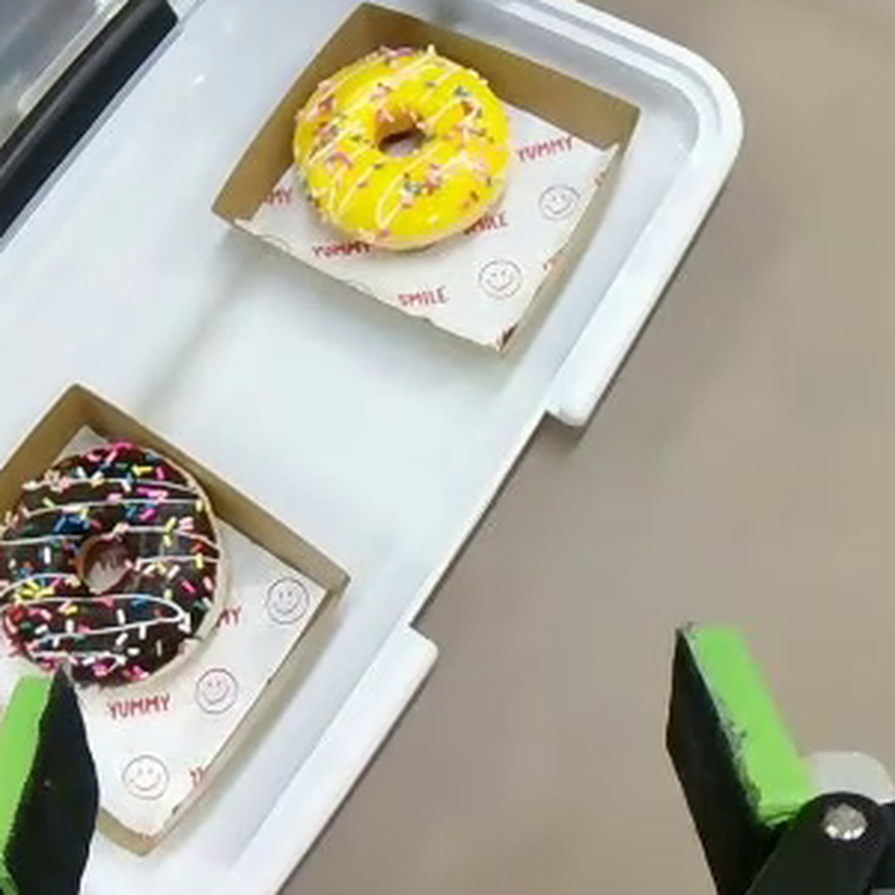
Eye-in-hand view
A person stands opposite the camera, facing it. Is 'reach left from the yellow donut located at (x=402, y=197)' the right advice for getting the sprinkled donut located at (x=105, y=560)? no
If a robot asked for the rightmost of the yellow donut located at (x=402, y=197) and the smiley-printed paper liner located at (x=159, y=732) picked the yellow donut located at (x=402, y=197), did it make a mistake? no
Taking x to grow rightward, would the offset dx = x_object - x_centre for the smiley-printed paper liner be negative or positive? negative
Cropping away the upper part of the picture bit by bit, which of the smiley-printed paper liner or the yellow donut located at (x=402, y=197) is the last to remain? the smiley-printed paper liner
